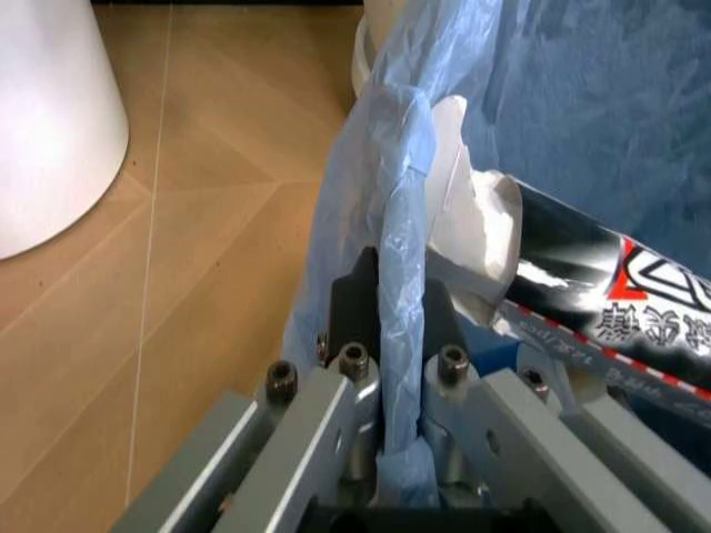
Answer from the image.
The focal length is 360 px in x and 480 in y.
Tell me which of point x=236, y=93 and the printed tube at x=600, y=293 sits nearer to the lens.
=> Looks like the printed tube at x=600, y=293.
Is point x=229, y=87 at a shallower depth than point x=62, y=220?
=> no
What's the camera's distance to point x=130, y=355?
=> It's roughly 46 cm from the lens.
Looking at this photo, is point x=219, y=323 or point x=589, y=307 farther from where the picture was taken?
=> Farther: point x=219, y=323
